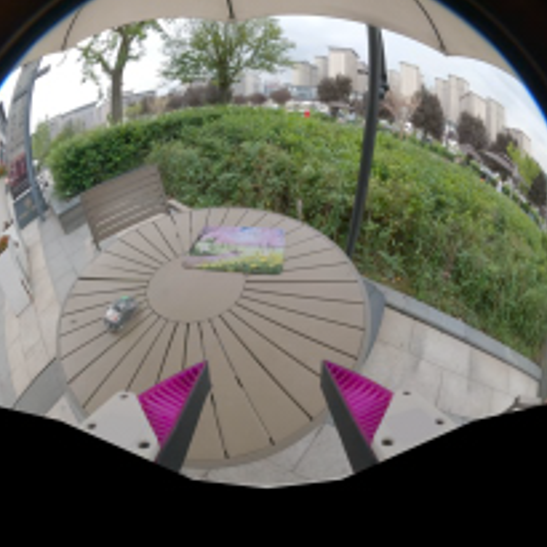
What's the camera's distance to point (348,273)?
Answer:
0.599 m
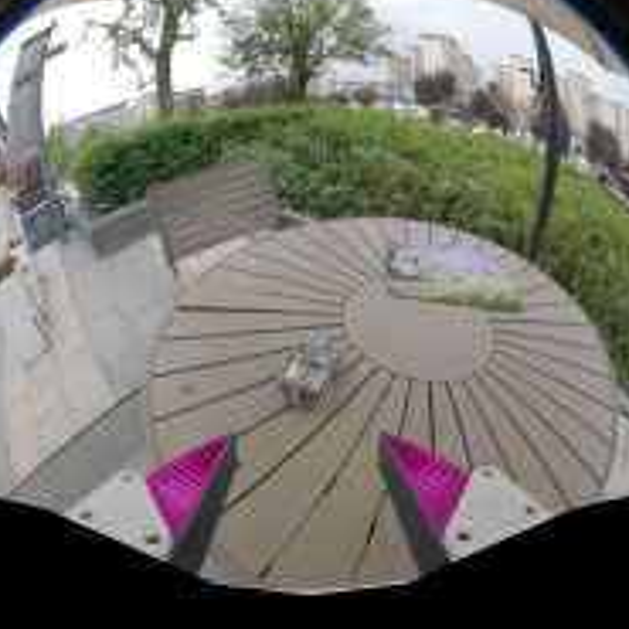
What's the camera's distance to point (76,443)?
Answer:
1.003 m
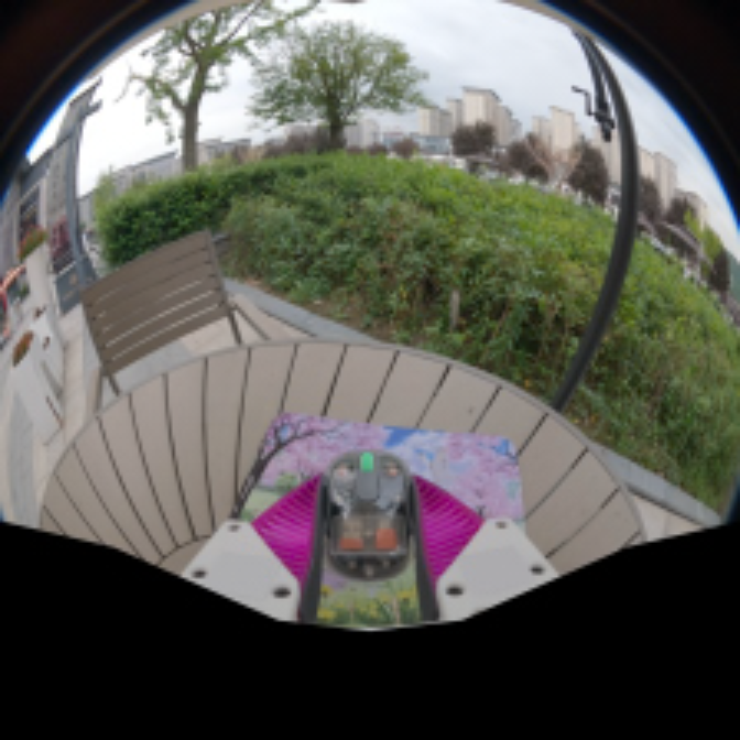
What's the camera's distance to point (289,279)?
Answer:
2.159 m
